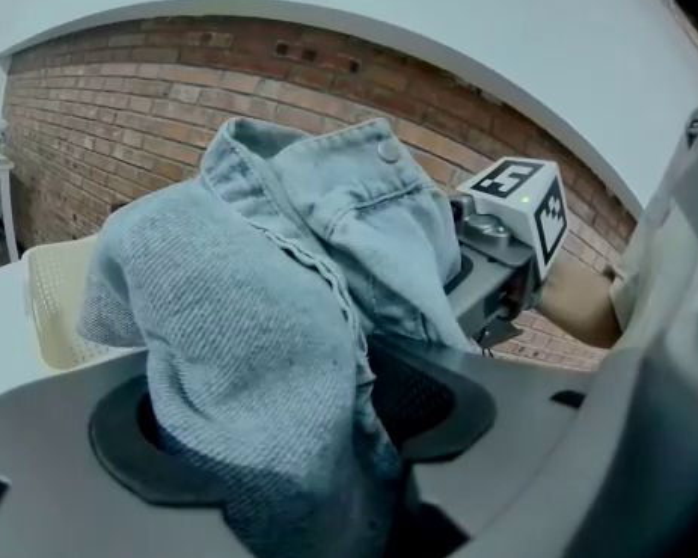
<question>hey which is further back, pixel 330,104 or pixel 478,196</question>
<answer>pixel 330,104</answer>
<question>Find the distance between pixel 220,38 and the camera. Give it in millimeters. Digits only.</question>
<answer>337</answer>
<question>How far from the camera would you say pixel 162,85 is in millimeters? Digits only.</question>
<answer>374</answer>
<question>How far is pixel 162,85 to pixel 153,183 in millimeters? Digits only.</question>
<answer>323</answer>
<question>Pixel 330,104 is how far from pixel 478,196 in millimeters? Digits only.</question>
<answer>474</answer>
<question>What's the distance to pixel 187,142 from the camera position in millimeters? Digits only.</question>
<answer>466</answer>
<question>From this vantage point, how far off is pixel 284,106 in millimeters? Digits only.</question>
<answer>449</answer>
